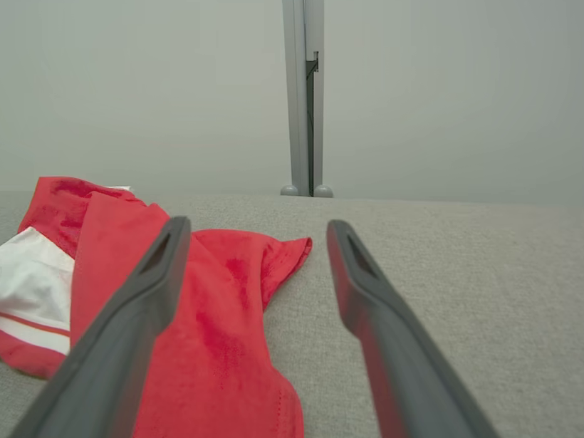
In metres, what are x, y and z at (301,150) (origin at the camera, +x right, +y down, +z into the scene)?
(0.018, -0.135, 0.684)

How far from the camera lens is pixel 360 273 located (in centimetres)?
8.7

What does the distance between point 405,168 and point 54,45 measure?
742mm

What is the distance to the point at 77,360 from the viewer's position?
5.9 centimetres

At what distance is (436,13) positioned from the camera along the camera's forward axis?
53.3cm

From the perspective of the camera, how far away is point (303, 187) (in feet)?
2.37

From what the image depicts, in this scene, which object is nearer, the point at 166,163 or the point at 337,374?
the point at 337,374

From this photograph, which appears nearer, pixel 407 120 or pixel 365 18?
pixel 365 18

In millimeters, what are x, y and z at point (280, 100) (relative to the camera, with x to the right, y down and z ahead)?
(-21, -221, 636)

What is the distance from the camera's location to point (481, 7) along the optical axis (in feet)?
1.70

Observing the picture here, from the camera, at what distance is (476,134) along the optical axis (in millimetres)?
613

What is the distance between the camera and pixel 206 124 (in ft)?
2.24

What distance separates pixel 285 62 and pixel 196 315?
0.51 meters

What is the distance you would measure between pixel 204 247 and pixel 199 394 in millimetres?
141

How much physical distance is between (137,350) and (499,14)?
65.4 centimetres

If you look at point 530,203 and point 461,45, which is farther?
point 530,203

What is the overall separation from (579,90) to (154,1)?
28.06 inches

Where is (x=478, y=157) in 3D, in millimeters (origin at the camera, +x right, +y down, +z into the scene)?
(327, -108, 632)

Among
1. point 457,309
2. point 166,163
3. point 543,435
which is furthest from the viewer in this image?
point 166,163

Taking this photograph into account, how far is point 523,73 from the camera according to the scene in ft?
1.82

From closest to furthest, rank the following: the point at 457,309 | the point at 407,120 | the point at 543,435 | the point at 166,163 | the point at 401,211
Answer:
the point at 543,435
the point at 457,309
the point at 401,211
the point at 407,120
the point at 166,163

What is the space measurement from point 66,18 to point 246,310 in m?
0.73

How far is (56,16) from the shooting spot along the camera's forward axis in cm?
61.8
